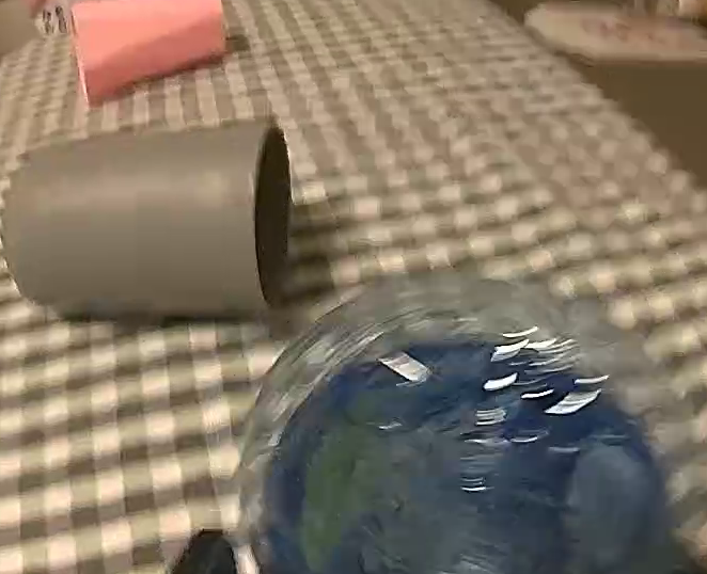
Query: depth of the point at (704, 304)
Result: It's 24.6 cm away.
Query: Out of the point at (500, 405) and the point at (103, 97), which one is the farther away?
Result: The point at (103, 97) is further.
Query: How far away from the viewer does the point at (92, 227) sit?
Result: It's roughly 21.2 cm from the lens.
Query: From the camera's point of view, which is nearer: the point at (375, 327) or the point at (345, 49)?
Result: The point at (375, 327), I think.
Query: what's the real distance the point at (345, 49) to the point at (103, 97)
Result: About 16.1 cm apart.
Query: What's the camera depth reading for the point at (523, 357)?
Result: 10.3 cm.
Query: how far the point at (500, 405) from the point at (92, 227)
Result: 16.4 cm
